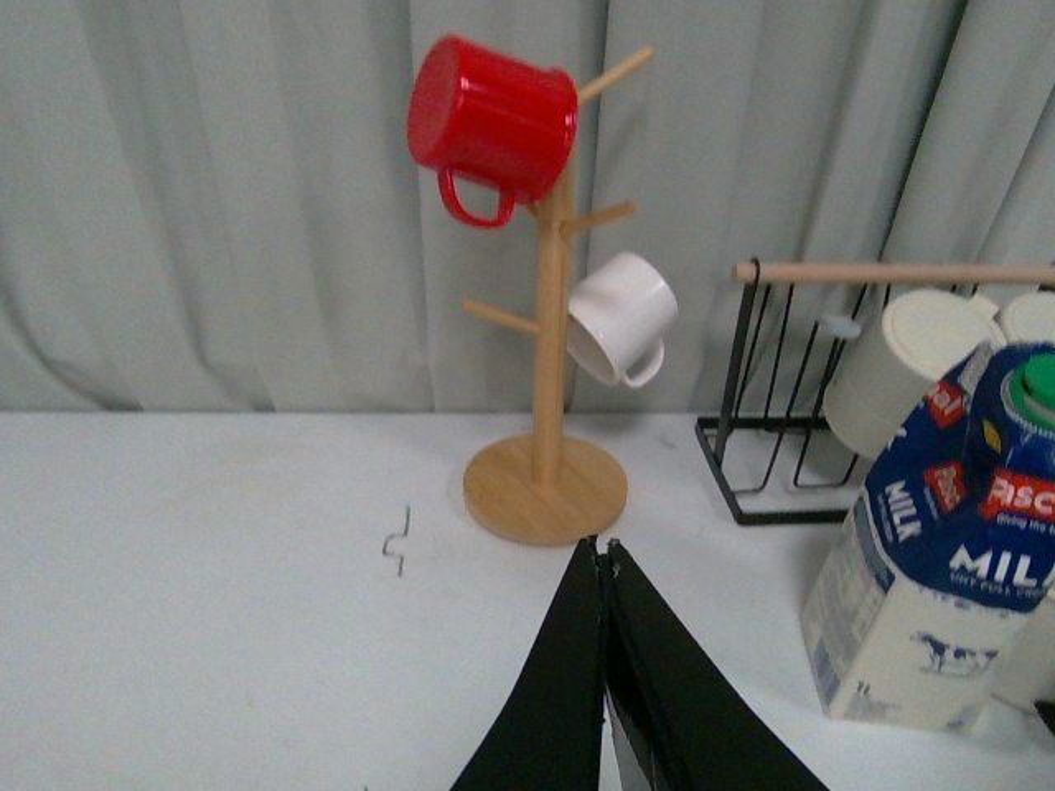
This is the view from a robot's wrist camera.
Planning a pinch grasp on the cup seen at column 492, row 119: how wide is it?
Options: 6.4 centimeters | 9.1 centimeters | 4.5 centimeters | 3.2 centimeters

9.1 centimeters

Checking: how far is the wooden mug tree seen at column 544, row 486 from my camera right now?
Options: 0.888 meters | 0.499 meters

0.499 meters

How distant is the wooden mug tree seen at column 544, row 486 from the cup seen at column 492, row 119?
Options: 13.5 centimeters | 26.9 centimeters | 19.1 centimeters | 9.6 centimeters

26.9 centimeters

